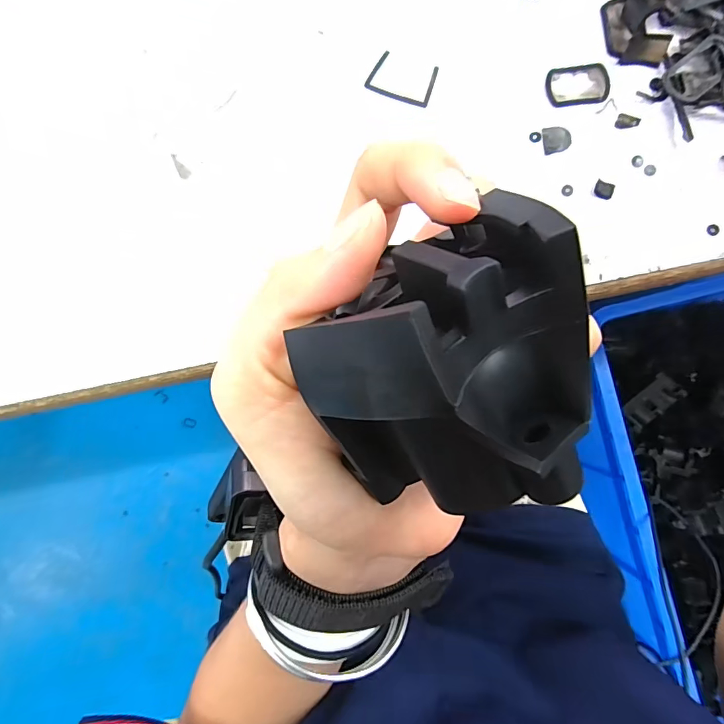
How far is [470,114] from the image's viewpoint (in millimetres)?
174

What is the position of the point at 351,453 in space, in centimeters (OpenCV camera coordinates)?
(-0.2, 2.0, 9.2)

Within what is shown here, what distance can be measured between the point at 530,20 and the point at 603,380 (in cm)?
47.0

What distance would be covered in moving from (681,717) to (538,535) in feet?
0.417

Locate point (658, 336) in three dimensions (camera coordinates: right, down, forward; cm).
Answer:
(45.9, -3.9, 65.6)

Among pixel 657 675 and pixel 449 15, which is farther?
pixel 657 675

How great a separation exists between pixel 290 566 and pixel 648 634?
643 mm

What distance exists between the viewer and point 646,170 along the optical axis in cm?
16.9

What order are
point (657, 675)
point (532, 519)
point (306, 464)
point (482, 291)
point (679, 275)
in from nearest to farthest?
point (482, 291)
point (306, 464)
point (679, 275)
point (657, 675)
point (532, 519)

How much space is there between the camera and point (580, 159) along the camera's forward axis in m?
0.170

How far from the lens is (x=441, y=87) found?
0.175 m

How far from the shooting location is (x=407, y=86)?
0.574 ft

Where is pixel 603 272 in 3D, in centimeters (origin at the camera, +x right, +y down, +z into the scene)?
(9.5, -3.5, 16.7)

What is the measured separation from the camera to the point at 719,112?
0.168 metres

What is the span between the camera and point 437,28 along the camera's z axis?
175 mm

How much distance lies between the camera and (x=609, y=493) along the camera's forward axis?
59.5cm

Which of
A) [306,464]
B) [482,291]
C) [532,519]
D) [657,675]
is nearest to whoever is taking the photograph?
[482,291]

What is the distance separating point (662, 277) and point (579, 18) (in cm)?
11.1

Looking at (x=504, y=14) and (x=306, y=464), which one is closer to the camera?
(x=306, y=464)

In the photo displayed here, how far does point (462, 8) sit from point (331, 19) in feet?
0.178

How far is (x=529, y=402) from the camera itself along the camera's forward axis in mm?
80

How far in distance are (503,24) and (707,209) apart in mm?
112

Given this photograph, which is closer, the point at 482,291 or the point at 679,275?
the point at 482,291
